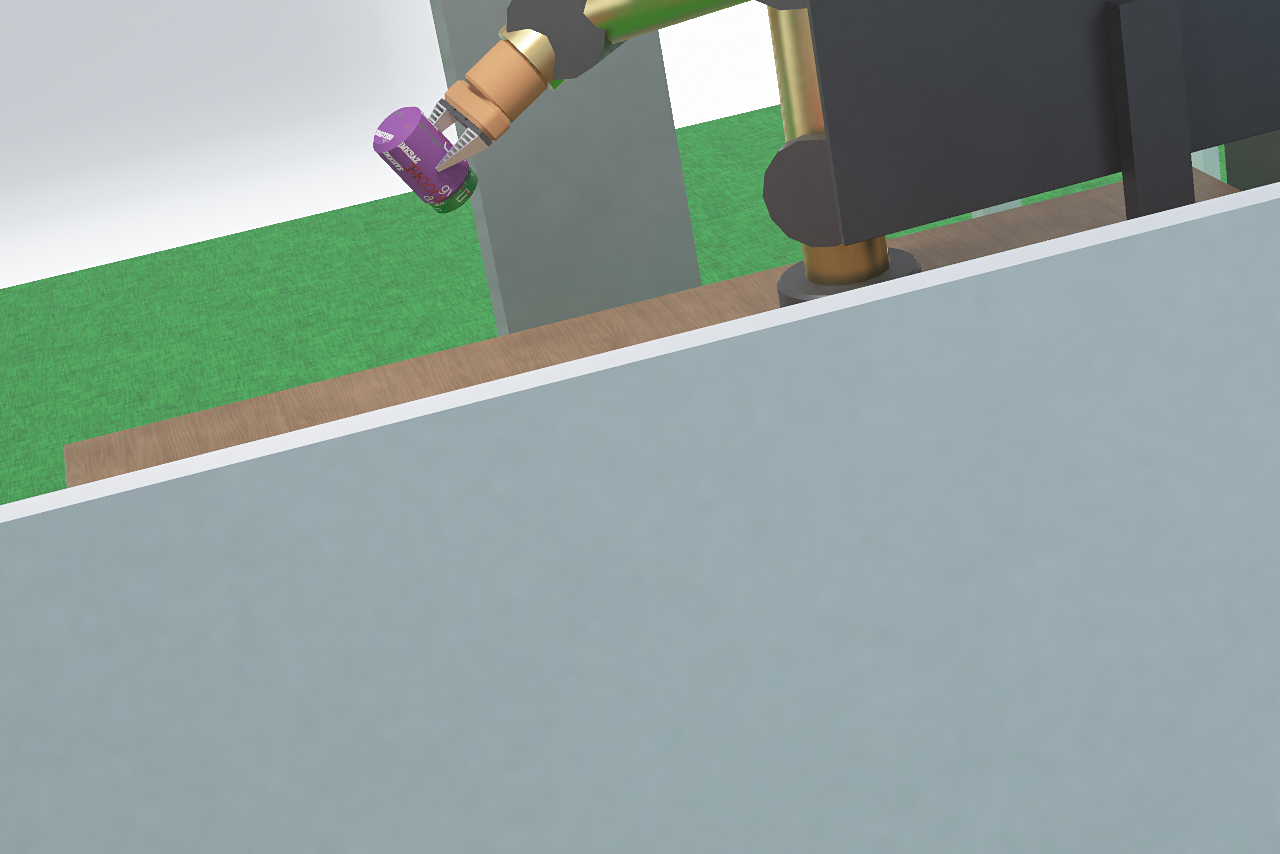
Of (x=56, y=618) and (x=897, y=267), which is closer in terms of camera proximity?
(x=56, y=618)

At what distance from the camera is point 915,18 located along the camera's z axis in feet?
6.55

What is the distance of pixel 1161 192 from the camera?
2.09 metres

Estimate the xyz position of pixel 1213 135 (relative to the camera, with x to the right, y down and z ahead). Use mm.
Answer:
(508, -258, 2117)

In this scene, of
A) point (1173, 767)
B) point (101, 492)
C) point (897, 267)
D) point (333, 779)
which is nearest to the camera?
point (101, 492)

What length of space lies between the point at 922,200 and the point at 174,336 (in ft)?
11.78

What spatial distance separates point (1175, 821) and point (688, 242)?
2.04 m

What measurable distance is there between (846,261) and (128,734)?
1291mm

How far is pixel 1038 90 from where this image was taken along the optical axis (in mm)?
2051

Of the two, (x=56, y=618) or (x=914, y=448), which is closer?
(x=56, y=618)

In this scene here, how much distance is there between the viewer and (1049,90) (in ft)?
6.74

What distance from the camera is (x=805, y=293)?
2.22m

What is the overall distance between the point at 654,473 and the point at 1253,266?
11.48 inches

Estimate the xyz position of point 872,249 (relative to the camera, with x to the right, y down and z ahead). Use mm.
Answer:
(216, -165, 2219)

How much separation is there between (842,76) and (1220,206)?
935 millimetres

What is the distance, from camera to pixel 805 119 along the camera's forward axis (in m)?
2.17

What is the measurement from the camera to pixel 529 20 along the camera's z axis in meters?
2.33

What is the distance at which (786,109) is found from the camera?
2182mm

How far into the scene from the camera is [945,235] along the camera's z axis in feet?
7.92

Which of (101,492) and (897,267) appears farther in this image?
(897,267)

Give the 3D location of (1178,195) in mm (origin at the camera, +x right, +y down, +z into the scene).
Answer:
(472, -203, 2095)

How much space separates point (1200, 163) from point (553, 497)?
3.69 m

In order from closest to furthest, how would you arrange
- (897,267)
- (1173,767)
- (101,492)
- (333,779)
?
(101,492) → (333,779) → (1173,767) → (897,267)
